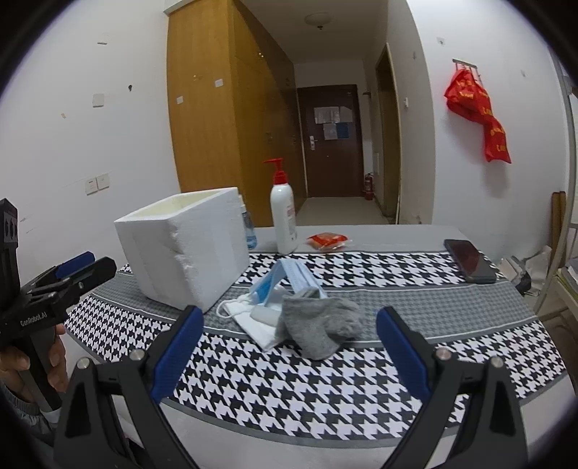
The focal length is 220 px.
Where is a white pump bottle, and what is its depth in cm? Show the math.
Pixel: (284, 217)
Edge pixels: (270, 207), (294, 204)
Apparent size = √((294 − 270)² + (207 − 204)²) = 24 px
Real size ≈ 4.9 cm
Depth = focal length × real size / apparent size = 220 × 4.9 / 24 = 44.9 cm
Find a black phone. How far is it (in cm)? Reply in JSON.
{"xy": [469, 259], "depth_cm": 33.3}
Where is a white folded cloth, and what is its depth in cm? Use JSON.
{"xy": [252, 320], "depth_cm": 28.9}
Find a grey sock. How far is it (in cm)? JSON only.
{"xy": [317, 324], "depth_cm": 23.6}
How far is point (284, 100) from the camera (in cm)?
247.3
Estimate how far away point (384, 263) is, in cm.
39.3
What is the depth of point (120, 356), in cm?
22.5
